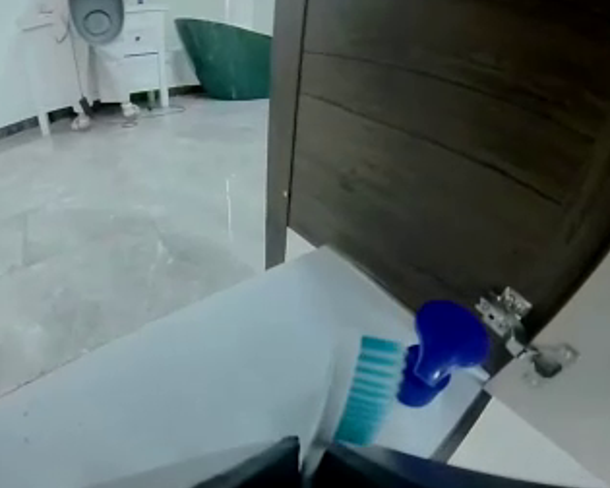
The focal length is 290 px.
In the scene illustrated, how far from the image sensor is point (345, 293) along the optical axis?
0.36 metres

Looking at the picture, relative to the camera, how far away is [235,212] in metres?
0.94

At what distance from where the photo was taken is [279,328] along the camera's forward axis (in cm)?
31.2

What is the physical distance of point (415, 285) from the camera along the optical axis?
335 mm

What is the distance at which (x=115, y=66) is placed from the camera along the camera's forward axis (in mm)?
1839

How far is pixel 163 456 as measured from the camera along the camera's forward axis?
0.626 ft

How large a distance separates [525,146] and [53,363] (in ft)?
2.56

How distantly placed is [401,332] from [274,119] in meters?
0.35

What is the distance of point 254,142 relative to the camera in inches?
60.71

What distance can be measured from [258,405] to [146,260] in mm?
609

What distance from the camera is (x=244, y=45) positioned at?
220.2 centimetres

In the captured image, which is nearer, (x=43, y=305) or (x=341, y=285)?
(x=341, y=285)

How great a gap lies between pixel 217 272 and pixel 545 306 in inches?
25.45

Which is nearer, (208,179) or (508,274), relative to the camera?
(508,274)

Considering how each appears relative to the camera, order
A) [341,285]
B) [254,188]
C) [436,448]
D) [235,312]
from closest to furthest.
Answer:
[436,448] → [235,312] → [341,285] → [254,188]

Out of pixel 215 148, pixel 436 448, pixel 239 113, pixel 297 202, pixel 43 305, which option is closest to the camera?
pixel 436 448

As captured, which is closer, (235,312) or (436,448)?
(436,448)

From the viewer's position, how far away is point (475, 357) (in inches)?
4.17

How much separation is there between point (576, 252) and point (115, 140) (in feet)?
6.60

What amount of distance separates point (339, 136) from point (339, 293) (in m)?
0.20

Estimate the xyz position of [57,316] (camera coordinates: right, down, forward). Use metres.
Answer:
(-0.564, 0.145, 0.529)

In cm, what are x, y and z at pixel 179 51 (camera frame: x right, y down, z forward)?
(-115.0, -183.3, 242.6)

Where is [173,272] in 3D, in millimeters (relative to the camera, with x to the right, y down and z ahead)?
(-326, 63, 682)
